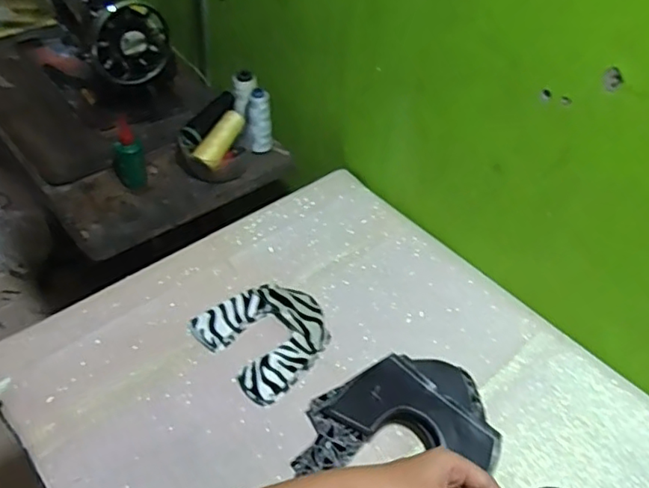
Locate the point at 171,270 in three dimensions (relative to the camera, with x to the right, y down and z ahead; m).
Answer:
(-0.215, 0.037, 0.809)

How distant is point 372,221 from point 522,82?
0.34m

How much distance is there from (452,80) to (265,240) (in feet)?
1.15

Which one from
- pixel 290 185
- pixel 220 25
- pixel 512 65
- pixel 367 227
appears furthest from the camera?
pixel 220 25

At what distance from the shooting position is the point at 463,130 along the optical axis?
762mm

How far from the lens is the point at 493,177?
760mm

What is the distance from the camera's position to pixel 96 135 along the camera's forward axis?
978 millimetres

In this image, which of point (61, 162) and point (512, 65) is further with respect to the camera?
point (61, 162)

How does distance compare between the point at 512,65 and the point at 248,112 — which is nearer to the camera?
the point at 512,65

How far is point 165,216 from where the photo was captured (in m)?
0.92

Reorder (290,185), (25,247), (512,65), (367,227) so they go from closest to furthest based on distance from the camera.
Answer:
(512,65), (367,227), (290,185), (25,247)

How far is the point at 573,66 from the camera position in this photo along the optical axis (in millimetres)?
607

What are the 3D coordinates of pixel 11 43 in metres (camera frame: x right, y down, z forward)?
(-0.647, -0.413, 1.187)

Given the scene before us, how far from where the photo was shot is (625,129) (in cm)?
59.8

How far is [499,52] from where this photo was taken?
67.6cm

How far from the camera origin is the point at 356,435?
2.104 ft

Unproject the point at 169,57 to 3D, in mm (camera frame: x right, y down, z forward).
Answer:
(-272, -326, 1005)

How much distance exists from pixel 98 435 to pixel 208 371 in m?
0.14

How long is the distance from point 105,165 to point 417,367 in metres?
0.63

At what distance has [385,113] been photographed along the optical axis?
89.5 cm

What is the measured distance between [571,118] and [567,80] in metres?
0.04

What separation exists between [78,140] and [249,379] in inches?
21.45
